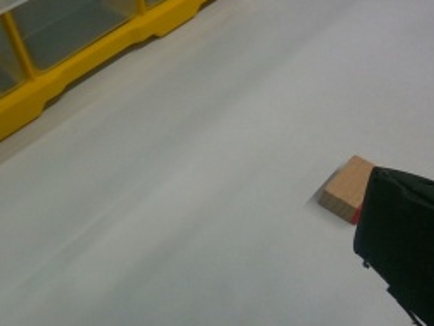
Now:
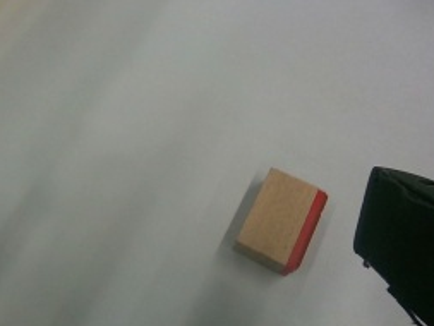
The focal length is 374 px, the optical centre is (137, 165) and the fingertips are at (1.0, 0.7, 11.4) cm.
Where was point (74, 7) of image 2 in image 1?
[222, 50]
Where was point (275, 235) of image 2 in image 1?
[352, 190]
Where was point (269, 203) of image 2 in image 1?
[350, 174]
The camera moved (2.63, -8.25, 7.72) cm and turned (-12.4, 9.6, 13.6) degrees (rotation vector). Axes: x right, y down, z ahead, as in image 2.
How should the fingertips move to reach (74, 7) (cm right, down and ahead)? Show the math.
Match in image 1: (222, 50)
Lens distortion: small
Corrected for the turn = (222, 50) rotated by (12.4, -9.6, -13.6) degrees = (122, -54)
Disparity in y = -54 - 7 = -61 px
Pixels from centre = -54 - 165 = -219 px
Depth = (focal length * move down - pixels from centre * move ahead) / disparity = (374 * (-8.25) - (-219) * 7.72) / (-61) = (-3085.5 - (-1690.68)) / (-61) = -1394.82 / (-61) = 22.9 cm
Right of the camera = (x - centre x) * depth / focal length = (74 - 137) * 22.9 / 374 = -3.9 cm
Down from the camera = (y - centre y) * depth / focal length = (7 - 165) * 22.9 / 374 = -9.7 cm
From the fingertips = (right, down, depth) - fingertips = (-3.9, -9.7, 22.9) - (1.0, 0.7, 11.4) = (-4.9, -10.4, 11.5) cm
Between the fingers? no
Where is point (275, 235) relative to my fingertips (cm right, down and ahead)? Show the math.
Match in image 1: (352, 190)
Lens distortion: small
Corrected for the turn = (352, 190) rotated by (12.4, -9.6, -13.6) degrees = (270, 69)
Disparity in y = 69 - 235 = -166 px
Pixels from centre = 69 - 165 = -96 px
Depth = (focal length * move down - pixels from centre * move ahead) / disparity = (374 * (-8.25) - (-96) * 7.72) / (-166) = (-3085.5 - (-741.12)) / (-166) = -2344.38 / (-166) = 14.1 cm
Right of the camera = (x - centre x) * depth / focal length = (275 - 137) * 14.1 / 374 = 5.2 cm
Down from the camera = (y - centre y) * depth / focal length = (235 - 165) * 14.1 / 374 = 2.6 cm
From the fingertips = (right, down, depth) - fingertips = (5.2, 2.6, 14.1) - (1.0, 0.7, 11.4) = (4.2, 1.9, 2.7) cm
Between the fingers? no
